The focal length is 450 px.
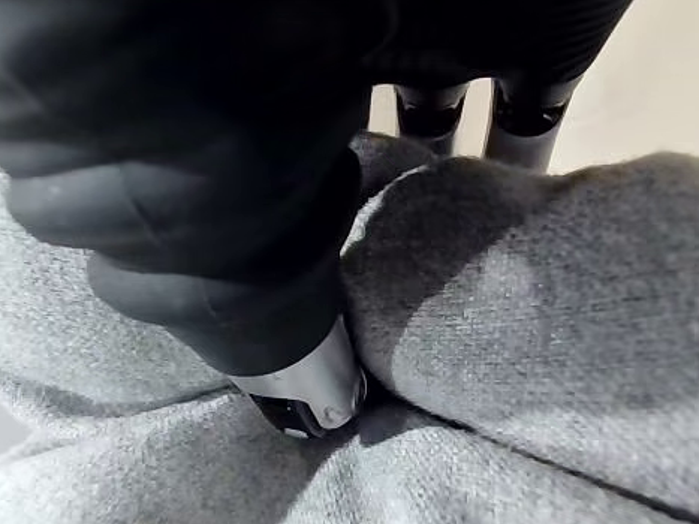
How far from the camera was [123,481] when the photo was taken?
7.7cm

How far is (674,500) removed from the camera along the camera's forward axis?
0.206ft

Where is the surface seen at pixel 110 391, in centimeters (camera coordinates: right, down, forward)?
(-4.8, 2.6, 8.8)

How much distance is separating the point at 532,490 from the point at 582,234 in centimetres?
4.0

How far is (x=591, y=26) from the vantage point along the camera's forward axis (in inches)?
3.17

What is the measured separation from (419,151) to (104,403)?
82mm

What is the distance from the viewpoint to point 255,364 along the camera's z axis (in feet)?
0.230

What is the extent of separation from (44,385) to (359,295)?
0.219ft

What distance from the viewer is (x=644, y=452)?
64 millimetres

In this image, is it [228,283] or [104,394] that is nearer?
[228,283]

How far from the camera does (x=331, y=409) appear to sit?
0.271ft

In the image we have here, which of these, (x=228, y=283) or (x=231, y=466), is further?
(x=231, y=466)

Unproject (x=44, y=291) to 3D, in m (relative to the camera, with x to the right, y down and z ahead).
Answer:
(-0.054, 0.005, 0.080)

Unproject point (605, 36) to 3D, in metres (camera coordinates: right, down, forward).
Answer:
(0.047, -0.041, 0.088)

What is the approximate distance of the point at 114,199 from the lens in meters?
0.052

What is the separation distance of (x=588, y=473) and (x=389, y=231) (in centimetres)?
5.0

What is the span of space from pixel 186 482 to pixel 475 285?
0.063 meters

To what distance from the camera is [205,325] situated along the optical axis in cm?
6.5

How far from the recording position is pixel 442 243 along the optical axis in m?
0.073

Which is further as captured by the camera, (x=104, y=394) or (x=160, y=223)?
(x=104, y=394)

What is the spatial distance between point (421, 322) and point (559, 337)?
21 mm
